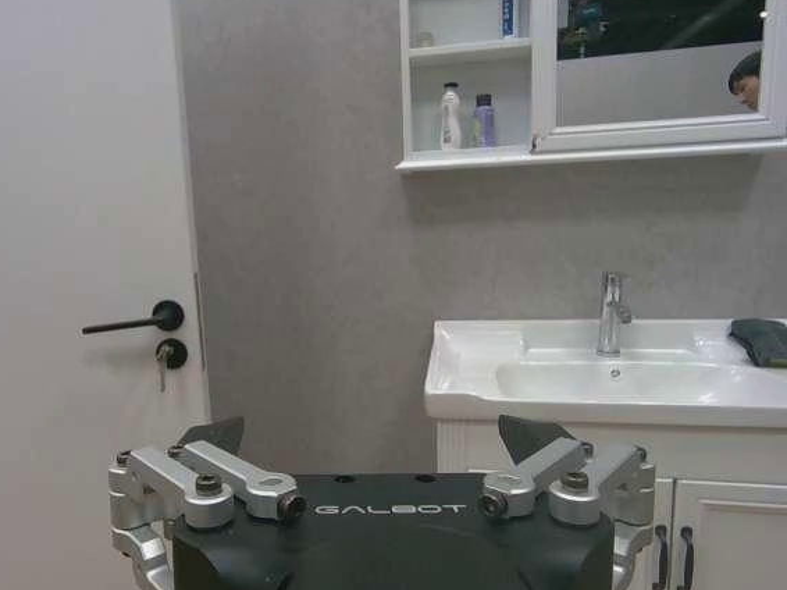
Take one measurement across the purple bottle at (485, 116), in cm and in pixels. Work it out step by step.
Real size ≈ 11.4 cm
Endpoints: (485, 95), (485, 146)
Size in the image = 146 − 95 = 51 px
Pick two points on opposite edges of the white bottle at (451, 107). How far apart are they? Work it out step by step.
Real size ≈ 15.2 cm
Endpoints: (451, 82), (451, 149)
Size in the image = 149 − 82 = 67 px
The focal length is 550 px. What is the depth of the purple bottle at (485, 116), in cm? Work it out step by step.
Depth = focal length × real size / size in the image = 550 × 11.4 / 51 = 122.9 cm
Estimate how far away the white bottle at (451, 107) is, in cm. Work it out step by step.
Depth = focal length × real size / size in the image = 550 × 15.2 / 67 = 124.8 cm
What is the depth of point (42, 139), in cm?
85.2
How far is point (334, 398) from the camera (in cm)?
146.2
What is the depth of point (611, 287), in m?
1.200
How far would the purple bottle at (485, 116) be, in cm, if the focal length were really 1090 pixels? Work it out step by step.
Depth = focal length × real size / size in the image = 1090 × 11.4 / 51 = 243.6 cm
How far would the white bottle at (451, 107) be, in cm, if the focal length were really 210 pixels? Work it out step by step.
Depth = focal length × real size / size in the image = 210 × 15.2 / 67 = 47.6 cm
